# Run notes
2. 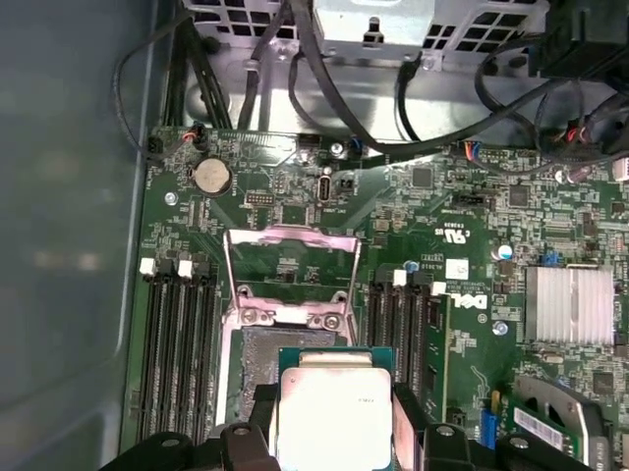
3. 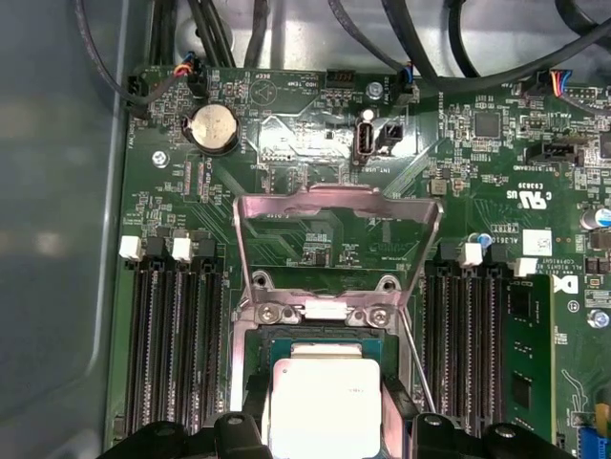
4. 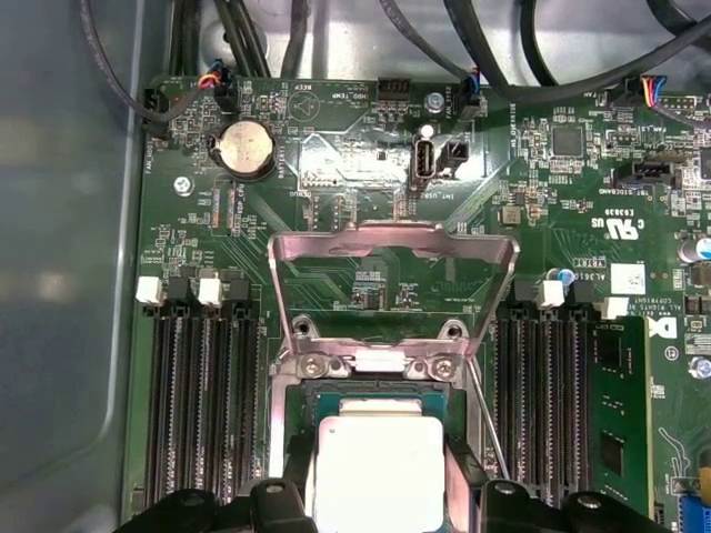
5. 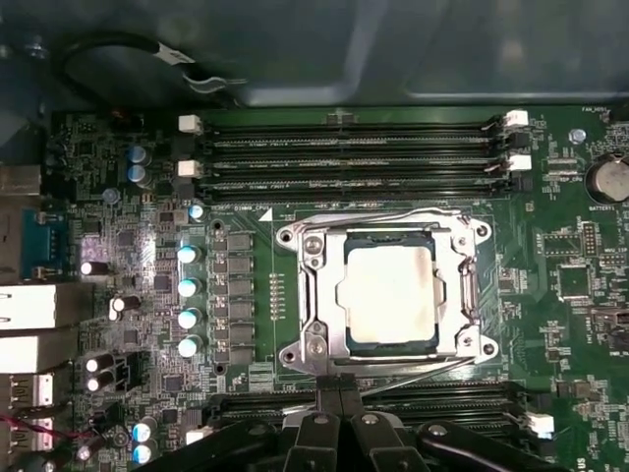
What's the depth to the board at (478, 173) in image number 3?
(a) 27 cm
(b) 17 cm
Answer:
(b) 17 cm
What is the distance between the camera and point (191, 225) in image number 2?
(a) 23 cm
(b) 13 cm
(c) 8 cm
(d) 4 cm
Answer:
(a) 23 cm
